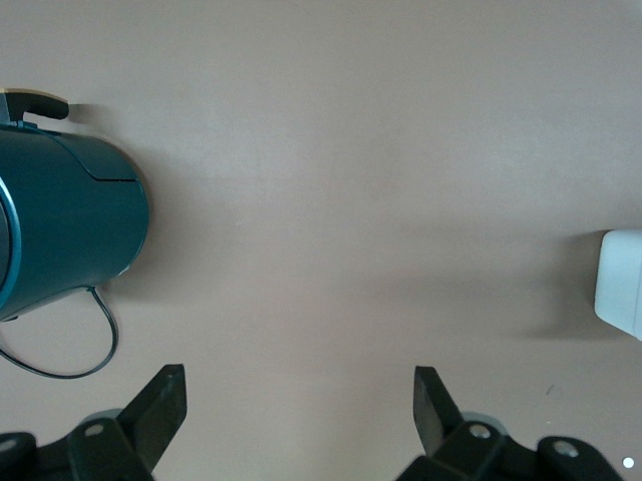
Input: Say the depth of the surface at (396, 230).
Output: 23.5in
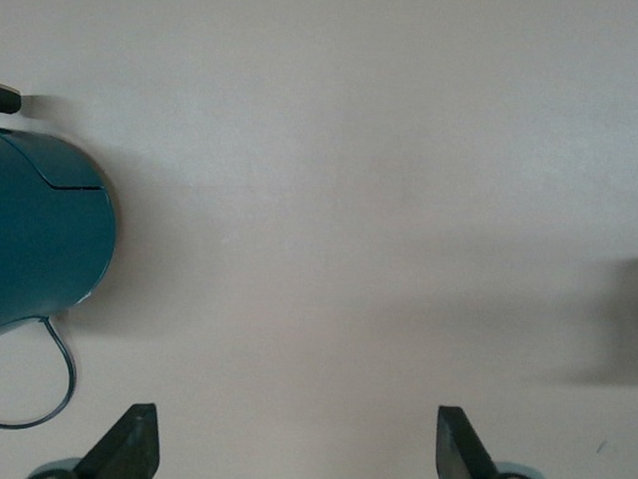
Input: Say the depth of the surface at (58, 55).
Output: 23.4in
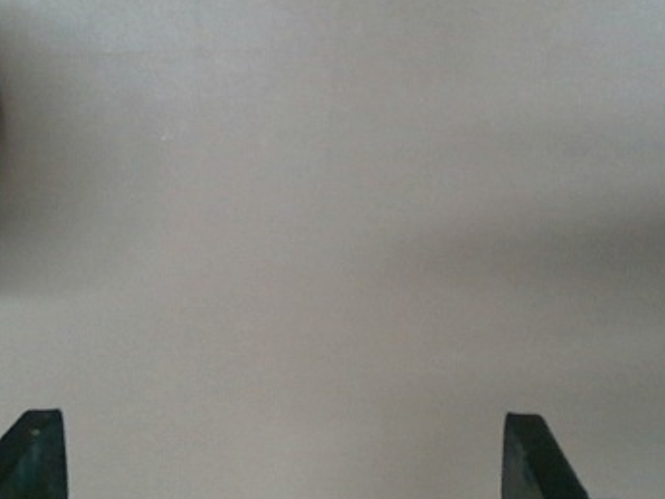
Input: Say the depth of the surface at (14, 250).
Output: 24.6in
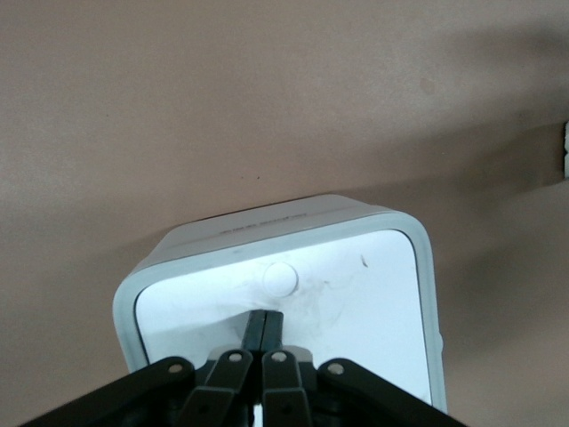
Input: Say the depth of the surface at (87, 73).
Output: 9.0in
